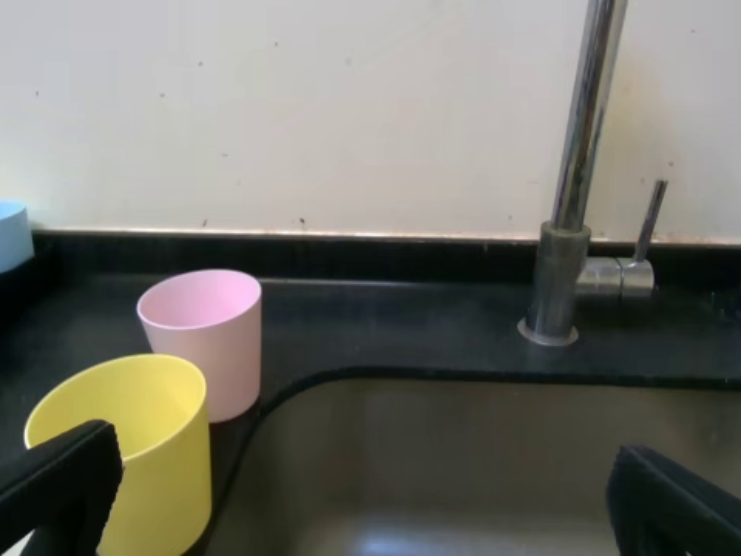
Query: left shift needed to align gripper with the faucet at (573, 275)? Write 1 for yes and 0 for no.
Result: 0
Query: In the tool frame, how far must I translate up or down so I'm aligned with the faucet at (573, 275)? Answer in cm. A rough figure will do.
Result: 12 cm down
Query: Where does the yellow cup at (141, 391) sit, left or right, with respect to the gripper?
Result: left
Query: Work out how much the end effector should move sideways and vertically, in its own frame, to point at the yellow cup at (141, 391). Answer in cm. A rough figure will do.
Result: 13 cm left / 11 cm down
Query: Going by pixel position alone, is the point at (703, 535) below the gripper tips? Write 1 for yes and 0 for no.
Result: 1
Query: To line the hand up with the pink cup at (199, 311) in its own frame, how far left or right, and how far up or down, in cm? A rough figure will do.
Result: 12 cm left / 12 cm down
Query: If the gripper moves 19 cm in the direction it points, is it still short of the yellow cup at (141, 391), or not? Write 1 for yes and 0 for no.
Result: 0
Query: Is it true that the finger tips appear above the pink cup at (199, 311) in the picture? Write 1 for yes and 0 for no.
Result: 0
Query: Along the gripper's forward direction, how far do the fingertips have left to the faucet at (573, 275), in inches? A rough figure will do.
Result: approximately 12 in
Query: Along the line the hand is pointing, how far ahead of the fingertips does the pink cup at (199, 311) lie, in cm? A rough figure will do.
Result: approximately 24 cm
